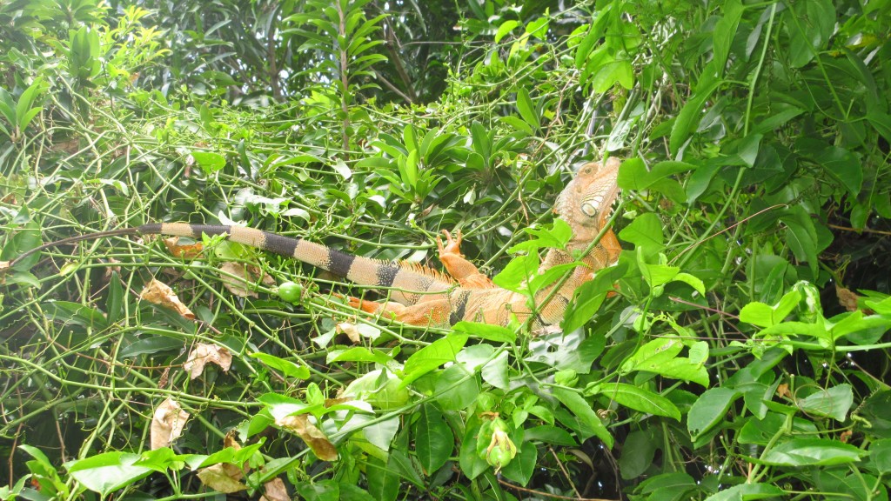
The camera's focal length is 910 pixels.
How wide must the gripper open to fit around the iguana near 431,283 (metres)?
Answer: ~0.175 m
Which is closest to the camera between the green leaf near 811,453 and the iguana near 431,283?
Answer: The green leaf
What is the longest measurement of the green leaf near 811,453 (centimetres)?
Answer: ~12.2 cm
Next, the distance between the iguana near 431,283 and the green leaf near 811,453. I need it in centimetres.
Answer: ~98.5 cm
